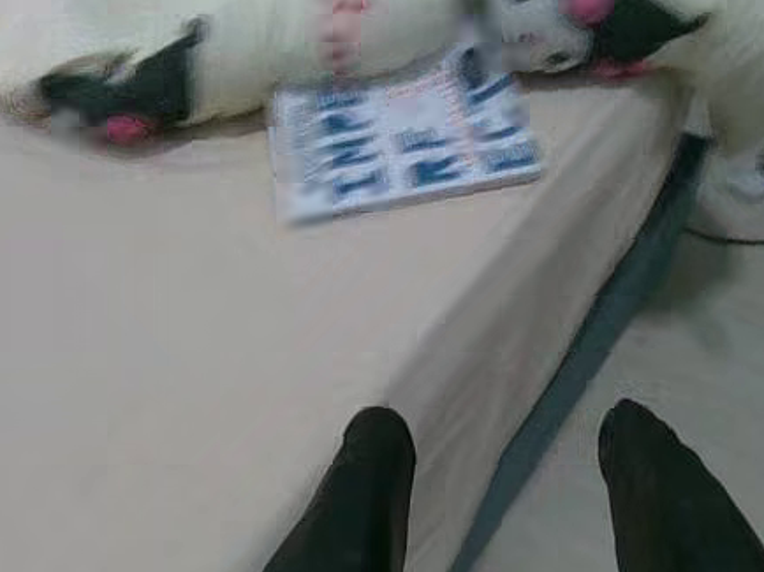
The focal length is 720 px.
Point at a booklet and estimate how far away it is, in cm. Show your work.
Position in the image: (398, 134)
Endpoints: (271, 153), (526, 105)
Apparent span = sqrt((526 - 271)**2 + (153 - 105)**2) = 259 px
Physical span ~ 20.1 cm
Distance from the camera = focal length * physical span / apparent span = 720 * 20.1 / 259 = 55.9 cm
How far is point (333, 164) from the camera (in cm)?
52.5
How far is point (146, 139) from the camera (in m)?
0.569
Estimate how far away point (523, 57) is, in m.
0.579
